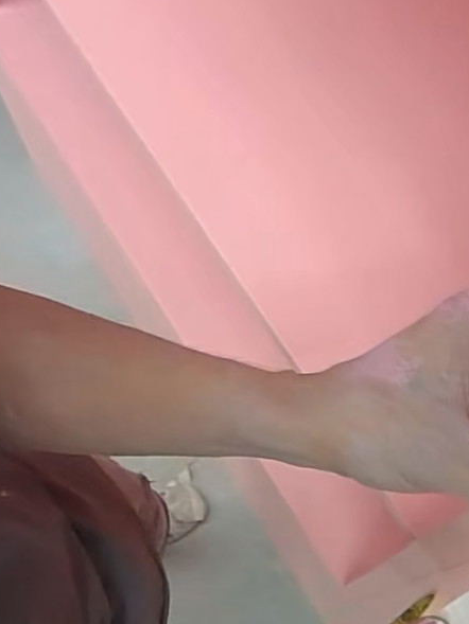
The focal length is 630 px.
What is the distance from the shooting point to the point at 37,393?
1.135ft

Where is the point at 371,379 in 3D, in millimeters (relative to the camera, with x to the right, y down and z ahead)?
(57, 29, 258)

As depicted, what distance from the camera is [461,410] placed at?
0.24m

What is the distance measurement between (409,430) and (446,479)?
0.94 inches

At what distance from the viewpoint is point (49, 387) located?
1.124ft

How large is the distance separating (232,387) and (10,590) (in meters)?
0.20

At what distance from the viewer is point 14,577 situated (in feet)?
1.22

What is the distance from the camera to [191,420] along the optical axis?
0.31 m

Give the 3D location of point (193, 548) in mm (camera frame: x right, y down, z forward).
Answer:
(-89, 517, 1317)

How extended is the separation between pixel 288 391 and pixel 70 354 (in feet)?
0.41

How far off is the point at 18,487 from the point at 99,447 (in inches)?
5.87

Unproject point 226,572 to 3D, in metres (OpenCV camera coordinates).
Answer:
(-0.018, 0.557, 1.274)

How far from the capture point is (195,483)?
138.3 cm

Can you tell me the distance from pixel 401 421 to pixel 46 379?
7.61 inches

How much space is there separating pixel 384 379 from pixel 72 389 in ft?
0.55

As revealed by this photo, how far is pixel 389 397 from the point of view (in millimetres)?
249

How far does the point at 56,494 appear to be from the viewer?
509 mm

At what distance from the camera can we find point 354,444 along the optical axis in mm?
250
